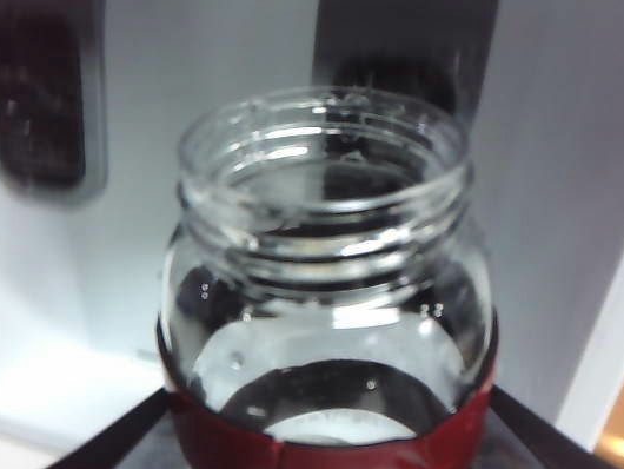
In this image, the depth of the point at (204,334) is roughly 3.3 inches.
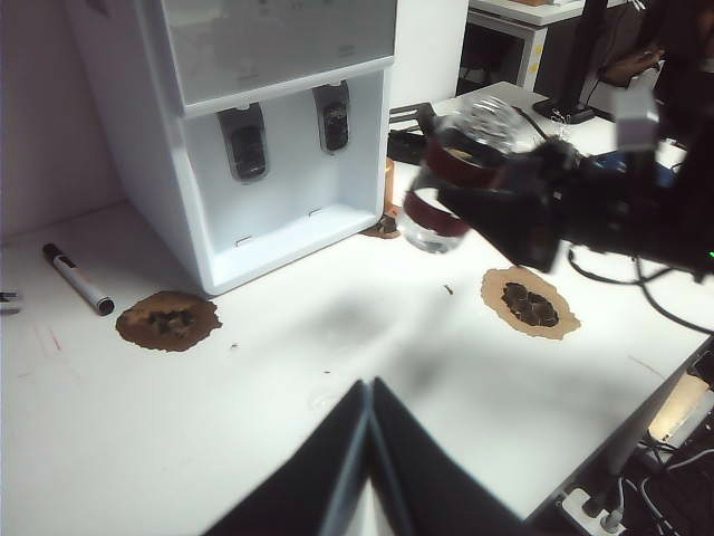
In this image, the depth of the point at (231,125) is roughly 18.4 inches.
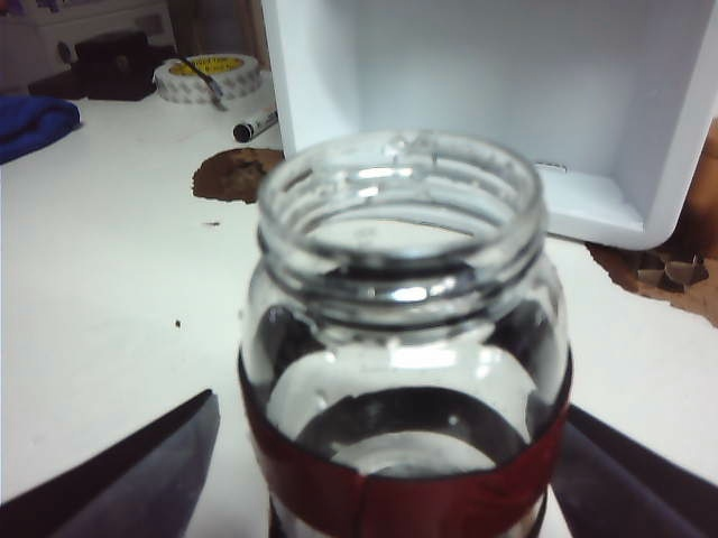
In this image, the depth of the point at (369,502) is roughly 2.9 inches.
